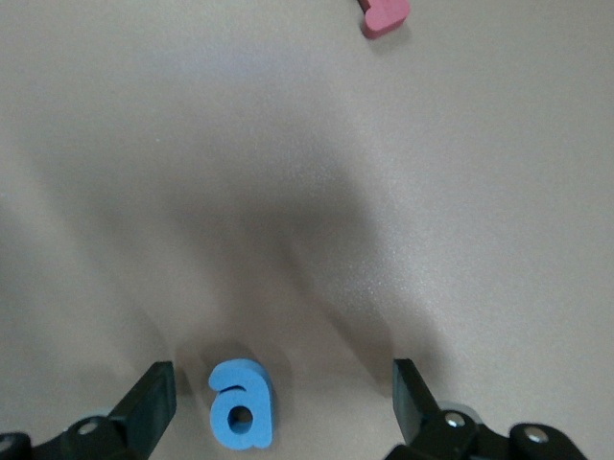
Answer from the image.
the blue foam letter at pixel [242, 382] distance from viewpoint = 141 millimetres
